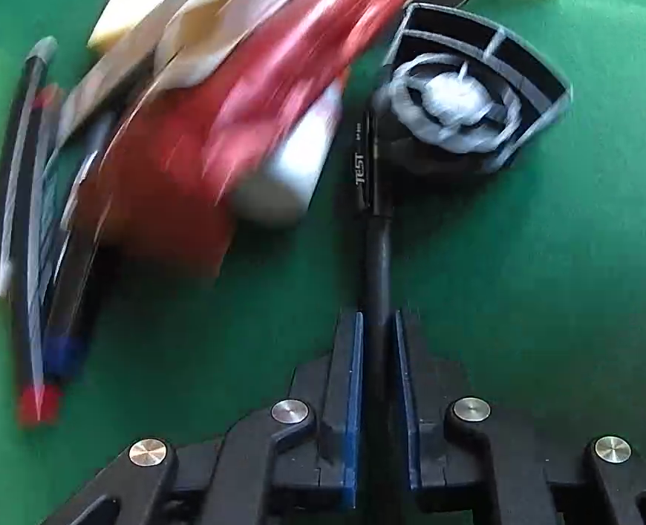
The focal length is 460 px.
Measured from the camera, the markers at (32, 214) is 15.5 centimeters away.
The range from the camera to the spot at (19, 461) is 13.0 centimeters.
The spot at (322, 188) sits 15.7 centimeters from the camera.
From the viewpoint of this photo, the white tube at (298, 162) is 13.0 centimeters away.
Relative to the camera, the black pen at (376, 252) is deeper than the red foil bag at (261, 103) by 2.4 centimeters.
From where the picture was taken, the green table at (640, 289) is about 12.7 centimeters away.
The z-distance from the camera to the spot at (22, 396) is 13.0 centimeters.
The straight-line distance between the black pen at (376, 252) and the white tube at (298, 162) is 3.5 centimeters.
